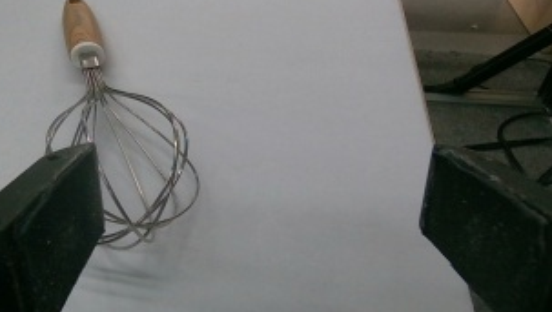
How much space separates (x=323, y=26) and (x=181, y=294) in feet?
0.667

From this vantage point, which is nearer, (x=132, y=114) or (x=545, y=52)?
(x=132, y=114)

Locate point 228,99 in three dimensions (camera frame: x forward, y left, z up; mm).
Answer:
(214, 26, 31)

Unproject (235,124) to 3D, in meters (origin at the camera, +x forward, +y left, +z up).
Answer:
(0.197, 0.020, 0.016)

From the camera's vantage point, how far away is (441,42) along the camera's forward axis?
159.9 centimetres

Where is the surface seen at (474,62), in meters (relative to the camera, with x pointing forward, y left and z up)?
(1.481, -0.707, 0.334)

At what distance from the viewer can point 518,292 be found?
2.89 inches

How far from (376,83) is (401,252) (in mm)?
107

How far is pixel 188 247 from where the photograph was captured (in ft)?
0.480

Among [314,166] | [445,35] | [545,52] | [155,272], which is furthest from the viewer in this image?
[445,35]

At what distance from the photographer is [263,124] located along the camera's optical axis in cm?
19.7

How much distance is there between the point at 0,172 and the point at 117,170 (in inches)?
2.31

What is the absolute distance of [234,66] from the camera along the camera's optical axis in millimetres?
238

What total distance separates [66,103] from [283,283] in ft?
0.539

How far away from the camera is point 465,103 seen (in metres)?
1.299

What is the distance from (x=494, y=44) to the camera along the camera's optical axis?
61.82 inches

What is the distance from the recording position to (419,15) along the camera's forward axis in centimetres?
178.3

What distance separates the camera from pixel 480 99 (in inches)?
51.27

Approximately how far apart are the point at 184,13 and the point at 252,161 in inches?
6.88

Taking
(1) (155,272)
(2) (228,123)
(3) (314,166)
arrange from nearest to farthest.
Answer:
(1) (155,272)
(3) (314,166)
(2) (228,123)

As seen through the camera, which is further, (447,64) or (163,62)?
(447,64)

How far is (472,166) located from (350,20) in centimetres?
21.2

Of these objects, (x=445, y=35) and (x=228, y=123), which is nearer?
(x=228, y=123)
